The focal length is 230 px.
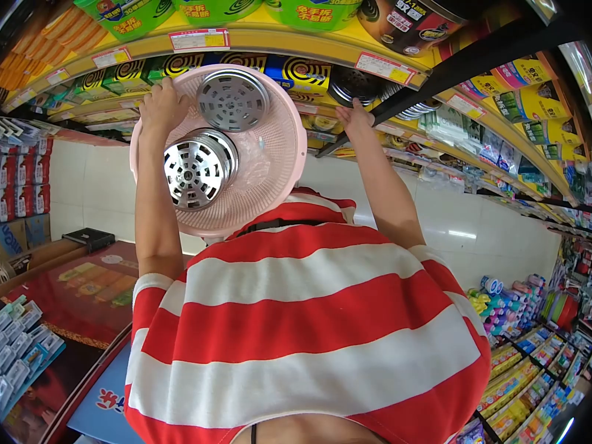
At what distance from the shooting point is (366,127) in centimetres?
40.2

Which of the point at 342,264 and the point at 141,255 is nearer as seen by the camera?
the point at 342,264

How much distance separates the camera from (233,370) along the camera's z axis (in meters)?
0.15

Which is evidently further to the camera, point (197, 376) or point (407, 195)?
point (407, 195)

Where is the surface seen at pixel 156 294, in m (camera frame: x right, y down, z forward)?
(-0.160, 0.084, 0.219)

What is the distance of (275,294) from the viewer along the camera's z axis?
212 mm

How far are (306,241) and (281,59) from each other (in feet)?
1.25

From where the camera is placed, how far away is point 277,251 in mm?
265

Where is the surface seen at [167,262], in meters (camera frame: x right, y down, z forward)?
(-0.181, 0.057, 0.282)

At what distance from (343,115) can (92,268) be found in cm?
131.3

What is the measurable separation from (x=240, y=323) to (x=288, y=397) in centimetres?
8.1

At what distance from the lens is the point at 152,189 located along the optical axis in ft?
0.88

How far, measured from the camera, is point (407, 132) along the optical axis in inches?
21.87

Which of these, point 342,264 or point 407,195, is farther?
point 407,195

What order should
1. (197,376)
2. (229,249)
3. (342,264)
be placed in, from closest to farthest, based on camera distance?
(197,376), (342,264), (229,249)

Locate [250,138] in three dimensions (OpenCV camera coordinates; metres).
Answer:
(-0.096, -0.179, 0.455)

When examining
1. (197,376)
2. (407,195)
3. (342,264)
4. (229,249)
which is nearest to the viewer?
(197,376)

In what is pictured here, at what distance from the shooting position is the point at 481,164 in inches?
22.36

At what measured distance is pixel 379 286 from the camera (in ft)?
0.66

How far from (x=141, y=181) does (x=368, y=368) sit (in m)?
0.35

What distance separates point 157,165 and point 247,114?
0.672 ft

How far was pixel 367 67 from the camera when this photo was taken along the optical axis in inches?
10.84

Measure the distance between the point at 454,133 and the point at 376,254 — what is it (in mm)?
522
